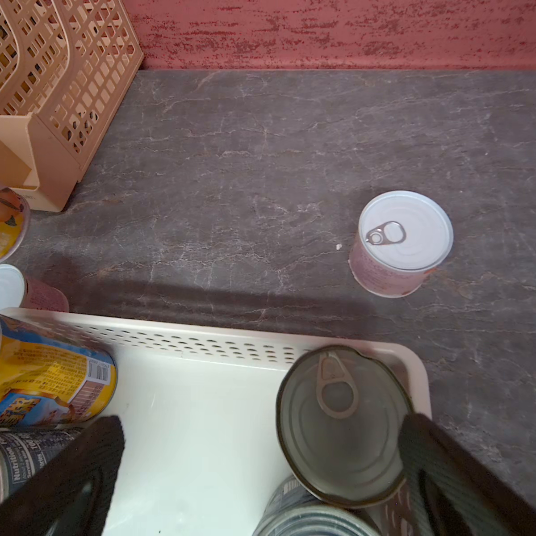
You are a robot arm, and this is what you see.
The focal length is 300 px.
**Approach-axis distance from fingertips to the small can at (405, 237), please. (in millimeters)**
around 177 mm

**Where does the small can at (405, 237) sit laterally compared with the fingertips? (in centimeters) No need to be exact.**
right: 13 cm

